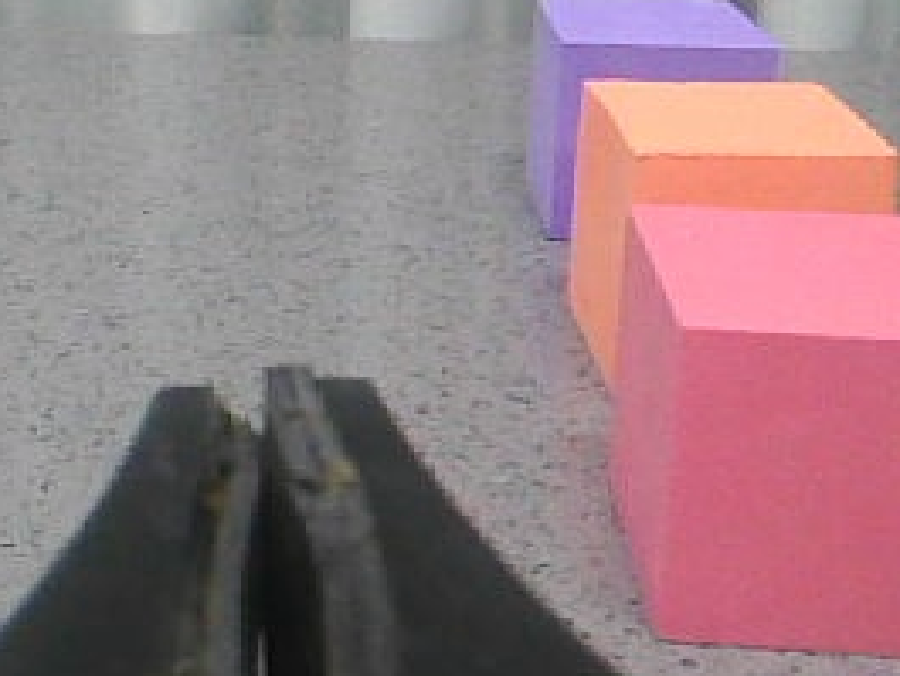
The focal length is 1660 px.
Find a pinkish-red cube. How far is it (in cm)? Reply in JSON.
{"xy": [830, 402], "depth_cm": 28.2}
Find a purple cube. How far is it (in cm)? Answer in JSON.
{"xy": [653, 39], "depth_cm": 47.7}
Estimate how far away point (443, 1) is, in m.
0.73
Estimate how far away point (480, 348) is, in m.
0.42
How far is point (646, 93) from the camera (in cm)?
41.4
